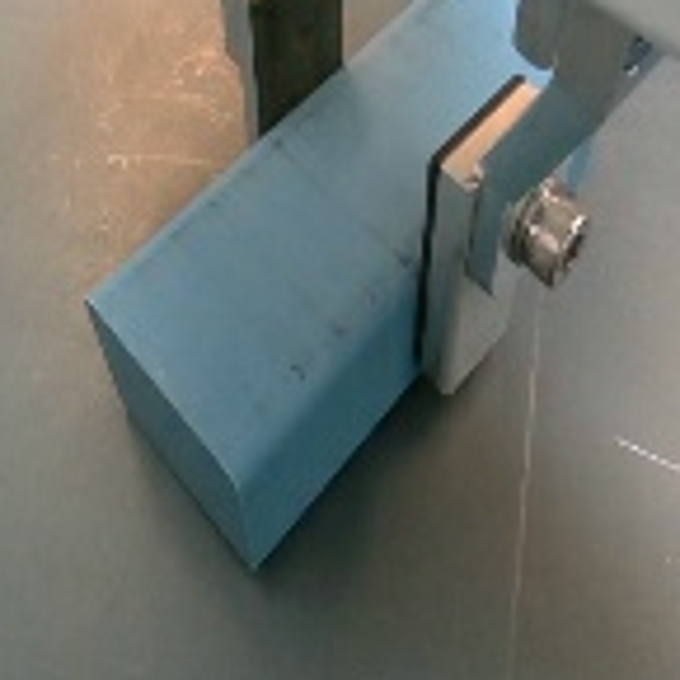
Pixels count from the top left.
* **farther from camera (point column 382, row 621 vs point column 11, row 128):** point column 11, row 128
* **farther from camera (point column 612, row 72 vs point column 44, row 63):** point column 44, row 63
* **farther from camera (point column 654, row 518 vs point column 114, row 25):** point column 114, row 25
* **straight-line distance point column 114, row 25 to point column 382, row 621:** 136 mm
* **point column 569, row 330 depth (from camera):** 153 mm
